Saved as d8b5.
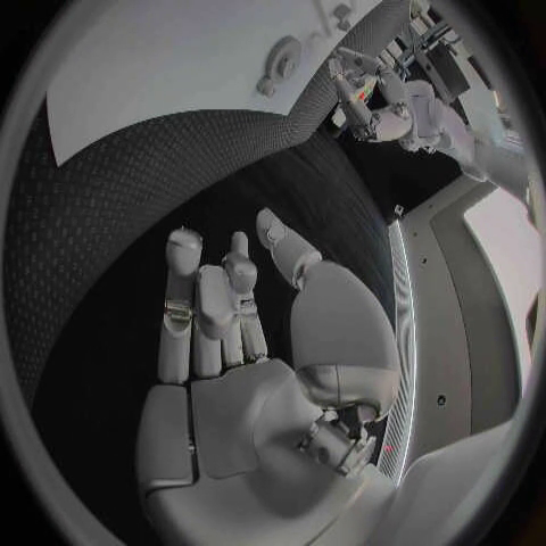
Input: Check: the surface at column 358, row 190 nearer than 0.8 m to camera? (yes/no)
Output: No.
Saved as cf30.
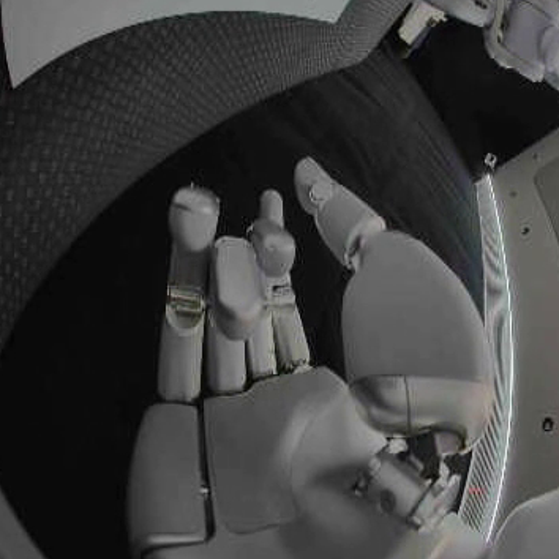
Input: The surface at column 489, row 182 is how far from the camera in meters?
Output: About 1.51 m.
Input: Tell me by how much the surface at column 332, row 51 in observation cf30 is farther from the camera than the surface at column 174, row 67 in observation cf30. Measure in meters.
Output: About 0.18 m.
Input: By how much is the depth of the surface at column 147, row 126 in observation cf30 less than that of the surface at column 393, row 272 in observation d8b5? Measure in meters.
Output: 1.57 m.
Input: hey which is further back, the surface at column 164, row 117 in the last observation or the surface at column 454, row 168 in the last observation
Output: The surface at column 454, row 168 in the last observation.
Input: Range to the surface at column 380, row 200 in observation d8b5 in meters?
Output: About 2.05 m.
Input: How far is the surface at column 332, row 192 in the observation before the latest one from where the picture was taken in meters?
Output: About 1.32 m.
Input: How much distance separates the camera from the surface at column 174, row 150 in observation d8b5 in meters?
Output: About 0.13 m.
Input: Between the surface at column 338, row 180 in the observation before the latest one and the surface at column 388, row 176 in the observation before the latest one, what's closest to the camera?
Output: The surface at column 338, row 180 in the observation before the latest one.
